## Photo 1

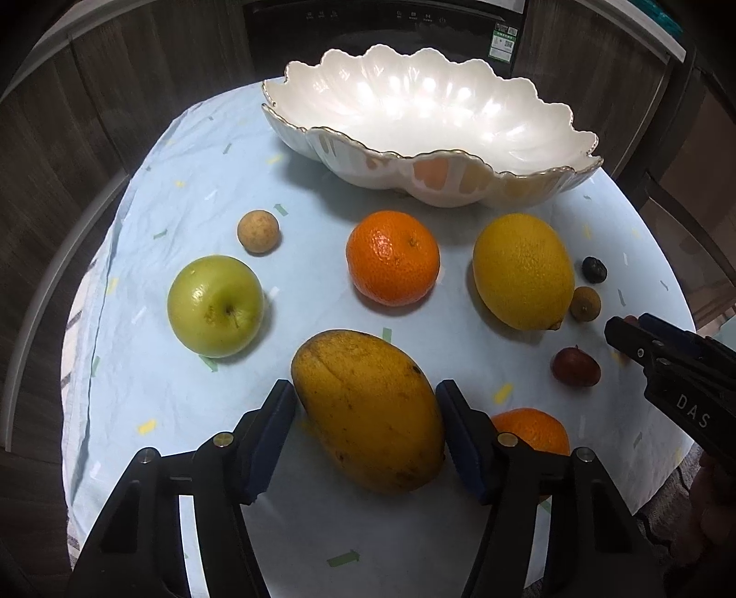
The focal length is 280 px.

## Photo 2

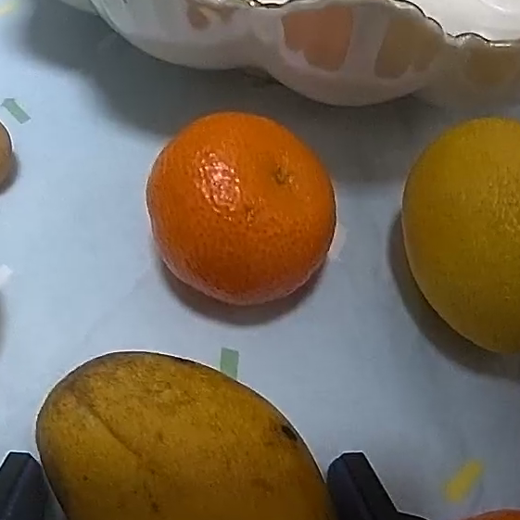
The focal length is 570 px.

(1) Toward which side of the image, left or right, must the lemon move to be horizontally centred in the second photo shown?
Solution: left
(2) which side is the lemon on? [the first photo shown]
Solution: right
